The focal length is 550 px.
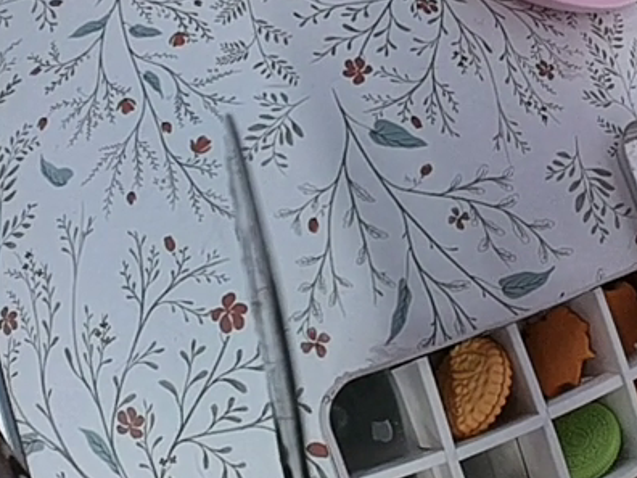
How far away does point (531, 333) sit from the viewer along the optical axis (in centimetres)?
24.6

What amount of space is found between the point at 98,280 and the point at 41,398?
72 mm

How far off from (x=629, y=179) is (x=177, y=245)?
273mm

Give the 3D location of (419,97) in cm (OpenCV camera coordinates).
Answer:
(6.0, -8.5, 31.9)

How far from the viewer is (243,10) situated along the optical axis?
0.337 m

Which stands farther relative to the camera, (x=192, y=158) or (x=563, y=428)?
(x=192, y=158)

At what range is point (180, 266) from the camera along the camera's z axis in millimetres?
284

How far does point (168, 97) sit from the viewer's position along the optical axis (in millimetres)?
316

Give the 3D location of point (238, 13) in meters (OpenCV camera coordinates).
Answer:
(-0.052, -0.147, 0.336)

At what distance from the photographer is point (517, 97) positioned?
321 mm

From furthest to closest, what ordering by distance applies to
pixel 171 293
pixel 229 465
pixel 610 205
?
1. pixel 610 205
2. pixel 171 293
3. pixel 229 465

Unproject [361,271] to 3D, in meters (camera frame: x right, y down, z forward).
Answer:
(0.022, 0.017, 0.285)

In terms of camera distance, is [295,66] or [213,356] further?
[295,66]

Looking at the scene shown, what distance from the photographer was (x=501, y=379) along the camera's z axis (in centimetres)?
21.9

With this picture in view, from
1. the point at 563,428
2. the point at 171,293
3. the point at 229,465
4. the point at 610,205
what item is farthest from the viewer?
the point at 610,205

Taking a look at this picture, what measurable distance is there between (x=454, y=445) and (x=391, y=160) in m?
0.159

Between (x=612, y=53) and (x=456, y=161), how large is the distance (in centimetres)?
15.9

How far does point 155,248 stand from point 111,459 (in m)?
0.114

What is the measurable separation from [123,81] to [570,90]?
0.287 meters

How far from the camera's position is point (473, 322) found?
0.910 ft

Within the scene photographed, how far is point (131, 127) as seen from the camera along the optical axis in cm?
30.9

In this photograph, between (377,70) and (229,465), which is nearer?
(229,465)

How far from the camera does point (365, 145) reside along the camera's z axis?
0.308 meters
